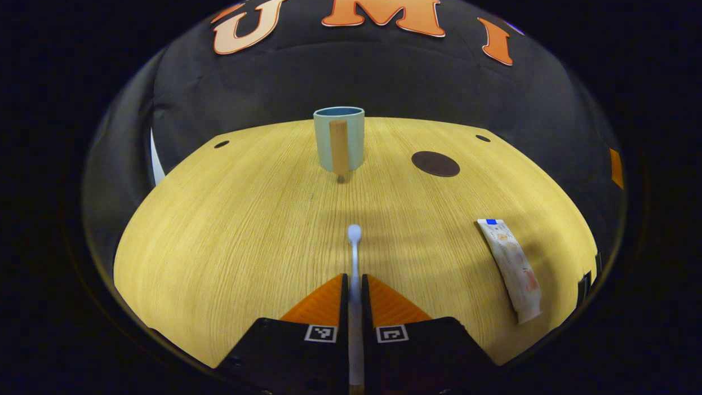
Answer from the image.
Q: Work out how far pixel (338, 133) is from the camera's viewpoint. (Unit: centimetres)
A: 21.4 cm
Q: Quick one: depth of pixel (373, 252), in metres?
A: 0.180 m
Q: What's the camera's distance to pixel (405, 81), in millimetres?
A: 435 mm
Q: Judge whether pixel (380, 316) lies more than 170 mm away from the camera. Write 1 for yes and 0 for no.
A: 0
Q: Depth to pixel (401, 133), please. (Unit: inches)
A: 17.2 in
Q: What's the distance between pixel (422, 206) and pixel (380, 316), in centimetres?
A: 18.1 cm
